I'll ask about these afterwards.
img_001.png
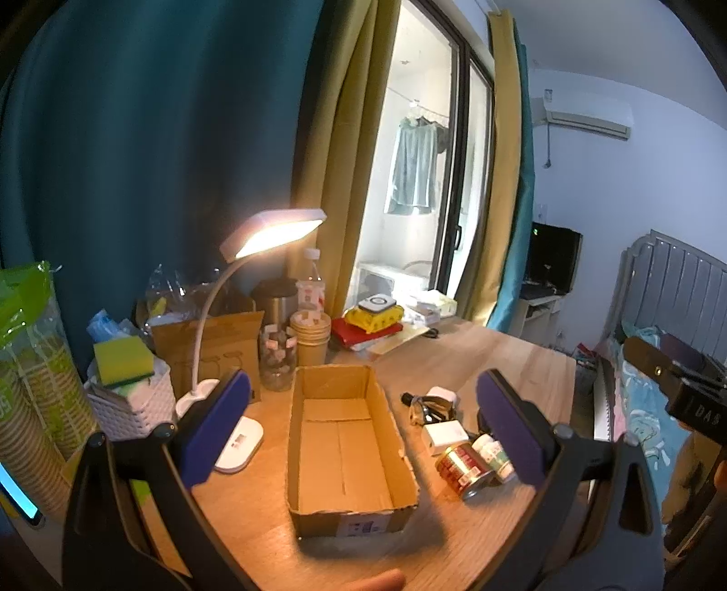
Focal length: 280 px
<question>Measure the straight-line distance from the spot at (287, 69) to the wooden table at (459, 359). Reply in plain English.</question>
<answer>Approximately 715 mm.</answer>
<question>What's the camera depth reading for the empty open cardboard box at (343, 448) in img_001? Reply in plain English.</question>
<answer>I'd estimate 342 mm.</answer>
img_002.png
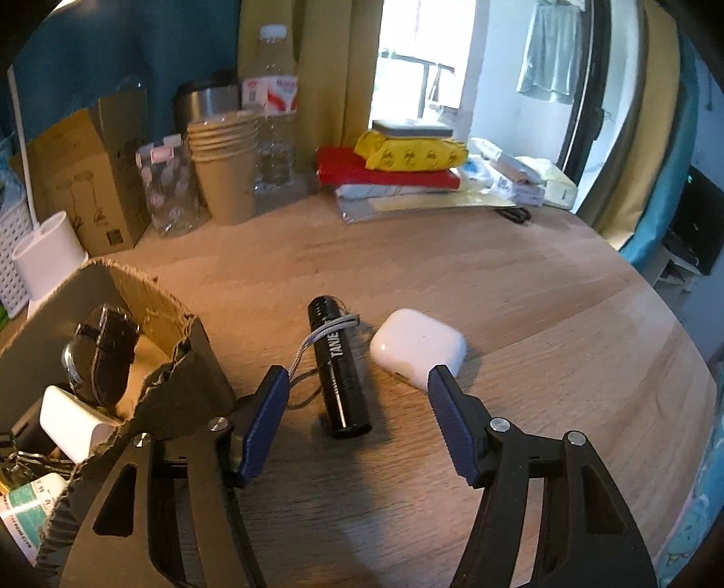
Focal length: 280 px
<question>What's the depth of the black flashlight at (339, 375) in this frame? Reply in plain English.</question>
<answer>Roughly 138 mm.</answer>
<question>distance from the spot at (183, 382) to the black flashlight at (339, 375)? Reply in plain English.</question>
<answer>Approximately 78 mm.</answer>
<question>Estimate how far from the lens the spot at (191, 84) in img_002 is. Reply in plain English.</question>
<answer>I'd estimate 206 mm.</answer>
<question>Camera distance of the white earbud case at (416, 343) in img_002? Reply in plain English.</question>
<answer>It's 150 mm away.</answer>
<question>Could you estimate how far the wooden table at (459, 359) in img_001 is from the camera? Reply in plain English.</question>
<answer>Depth: 619 mm.</answer>
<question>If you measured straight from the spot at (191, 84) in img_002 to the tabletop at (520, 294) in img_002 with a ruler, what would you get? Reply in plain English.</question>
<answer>I get 412 mm.</answer>
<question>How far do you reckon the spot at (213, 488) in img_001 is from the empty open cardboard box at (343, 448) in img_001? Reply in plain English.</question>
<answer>Estimated: 187 mm.</answer>
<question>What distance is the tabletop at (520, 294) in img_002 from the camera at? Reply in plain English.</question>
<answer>Roughly 217 mm from the viewpoint.</answer>
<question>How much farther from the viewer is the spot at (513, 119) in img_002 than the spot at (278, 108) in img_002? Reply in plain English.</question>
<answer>About 1487 mm.</answer>
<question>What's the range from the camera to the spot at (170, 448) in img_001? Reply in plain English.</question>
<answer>The depth is 57 mm.</answer>
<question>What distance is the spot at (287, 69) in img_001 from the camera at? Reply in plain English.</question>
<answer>Maybe 370 mm.</answer>
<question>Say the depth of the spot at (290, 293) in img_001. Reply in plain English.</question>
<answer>Approximately 503 mm.</answer>
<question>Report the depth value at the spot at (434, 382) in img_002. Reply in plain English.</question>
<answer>It's roughly 108 mm from the lens.</answer>
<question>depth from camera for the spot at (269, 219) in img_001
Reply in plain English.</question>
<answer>Around 170 mm.</answer>
